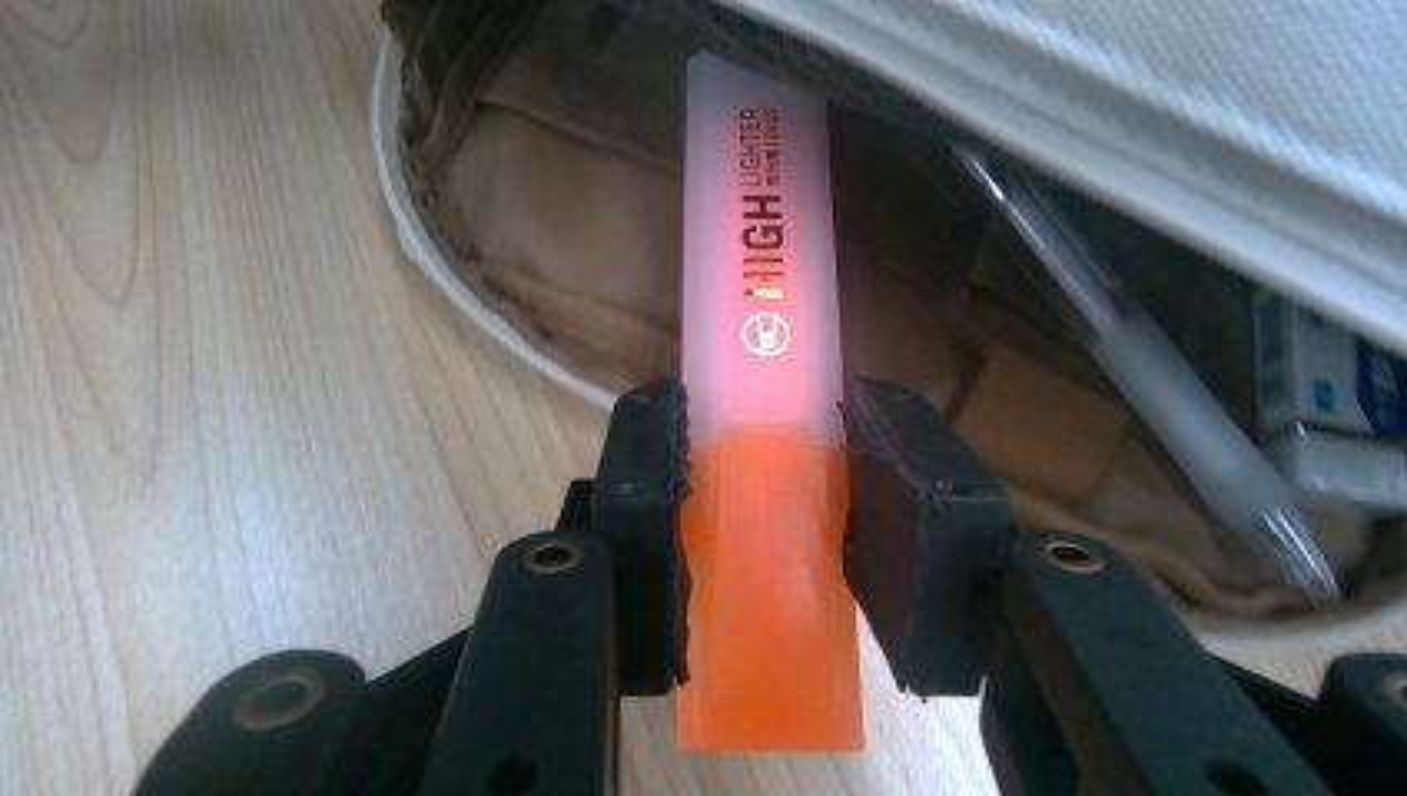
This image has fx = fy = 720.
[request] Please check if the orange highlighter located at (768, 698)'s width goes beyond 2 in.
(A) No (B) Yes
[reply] A
